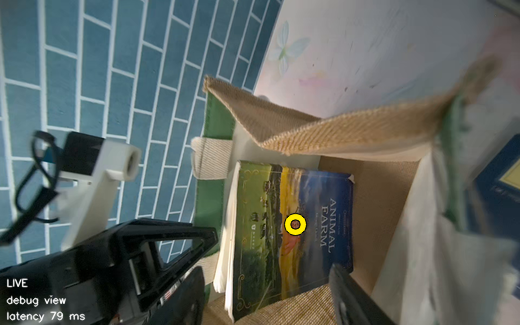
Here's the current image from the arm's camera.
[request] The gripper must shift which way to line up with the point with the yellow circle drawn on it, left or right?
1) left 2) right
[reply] 2) right
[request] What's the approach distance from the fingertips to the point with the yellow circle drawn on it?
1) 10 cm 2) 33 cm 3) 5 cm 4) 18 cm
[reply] 1) 10 cm
